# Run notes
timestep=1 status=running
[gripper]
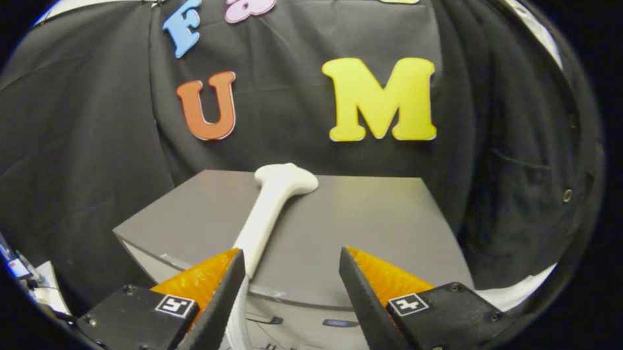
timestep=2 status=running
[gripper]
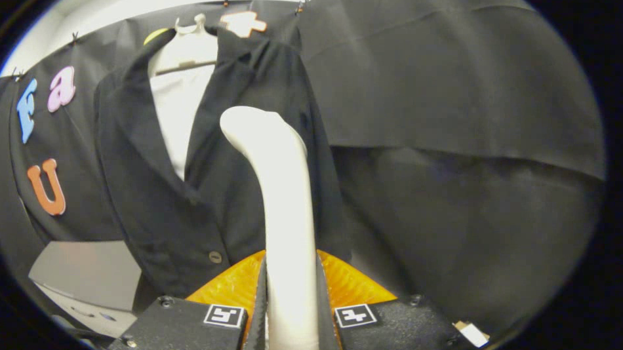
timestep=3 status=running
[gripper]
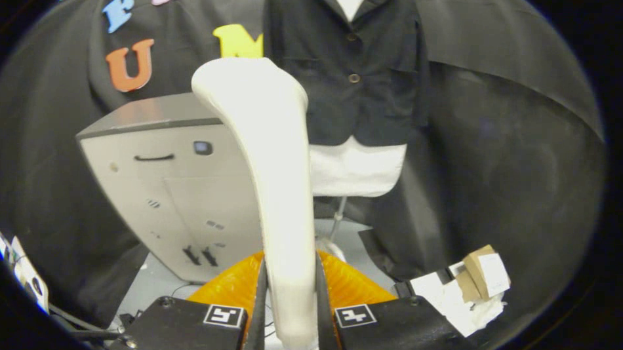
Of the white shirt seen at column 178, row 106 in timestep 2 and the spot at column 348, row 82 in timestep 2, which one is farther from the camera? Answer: The spot at column 348, row 82 in timestep 2
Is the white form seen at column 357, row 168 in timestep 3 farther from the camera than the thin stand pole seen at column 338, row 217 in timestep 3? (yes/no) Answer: No
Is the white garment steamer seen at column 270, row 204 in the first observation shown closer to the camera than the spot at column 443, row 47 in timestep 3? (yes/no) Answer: Yes
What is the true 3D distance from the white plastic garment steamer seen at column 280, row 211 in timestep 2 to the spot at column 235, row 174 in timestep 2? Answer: ~8.7 inches
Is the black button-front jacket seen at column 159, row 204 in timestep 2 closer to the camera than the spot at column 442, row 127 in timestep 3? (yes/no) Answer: Yes
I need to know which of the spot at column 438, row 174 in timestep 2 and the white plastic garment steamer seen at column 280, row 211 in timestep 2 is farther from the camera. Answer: The spot at column 438, row 174 in timestep 2
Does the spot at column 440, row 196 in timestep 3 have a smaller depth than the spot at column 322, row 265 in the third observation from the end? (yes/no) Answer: No
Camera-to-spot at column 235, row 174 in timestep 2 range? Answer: ~12.4 inches
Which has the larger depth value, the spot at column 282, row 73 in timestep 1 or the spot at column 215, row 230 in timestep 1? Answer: The spot at column 282, row 73 in timestep 1
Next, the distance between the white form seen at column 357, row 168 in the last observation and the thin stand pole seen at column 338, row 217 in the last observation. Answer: ~15.9 inches
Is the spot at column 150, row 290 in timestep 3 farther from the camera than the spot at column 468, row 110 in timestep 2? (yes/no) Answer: Yes
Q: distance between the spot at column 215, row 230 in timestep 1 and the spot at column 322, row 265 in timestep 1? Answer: ~6.5 inches
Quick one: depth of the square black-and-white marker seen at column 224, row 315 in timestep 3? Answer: ~2.3 inches
